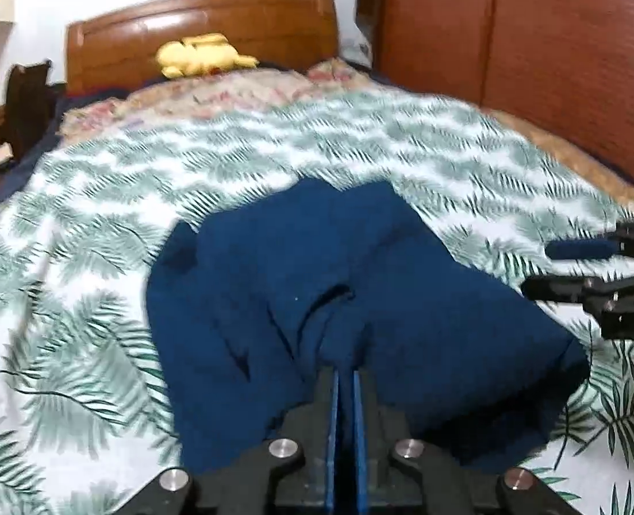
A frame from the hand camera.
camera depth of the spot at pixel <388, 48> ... 144.2 centimetres.
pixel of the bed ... <62, 251>
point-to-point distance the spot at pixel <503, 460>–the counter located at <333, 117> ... Not in the image.
